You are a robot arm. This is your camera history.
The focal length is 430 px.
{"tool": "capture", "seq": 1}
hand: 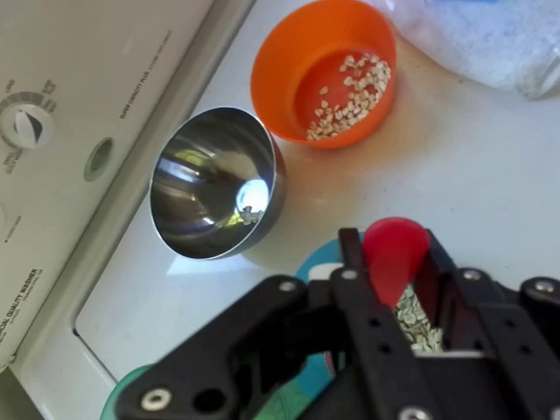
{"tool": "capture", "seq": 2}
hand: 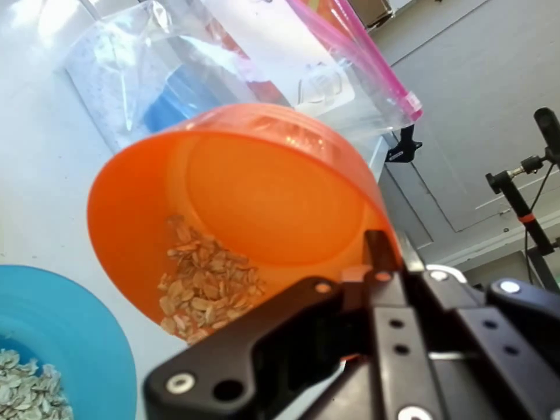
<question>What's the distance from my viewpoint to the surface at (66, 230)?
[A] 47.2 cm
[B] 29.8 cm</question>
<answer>B</answer>
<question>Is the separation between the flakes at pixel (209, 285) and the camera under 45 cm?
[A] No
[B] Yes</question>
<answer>B</answer>
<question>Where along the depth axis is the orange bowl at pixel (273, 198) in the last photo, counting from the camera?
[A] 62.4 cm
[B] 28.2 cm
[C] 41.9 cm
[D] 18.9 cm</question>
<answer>D</answer>
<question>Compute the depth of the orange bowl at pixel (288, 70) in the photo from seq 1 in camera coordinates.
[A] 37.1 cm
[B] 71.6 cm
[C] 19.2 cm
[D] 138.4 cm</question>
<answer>A</answer>
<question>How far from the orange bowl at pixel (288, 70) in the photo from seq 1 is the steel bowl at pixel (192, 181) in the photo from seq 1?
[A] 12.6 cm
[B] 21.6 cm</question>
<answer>A</answer>
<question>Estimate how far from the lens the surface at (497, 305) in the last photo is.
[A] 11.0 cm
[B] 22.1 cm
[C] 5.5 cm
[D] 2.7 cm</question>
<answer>A</answer>
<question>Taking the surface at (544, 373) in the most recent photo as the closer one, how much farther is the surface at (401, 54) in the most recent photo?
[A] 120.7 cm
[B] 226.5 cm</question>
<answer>A</answer>
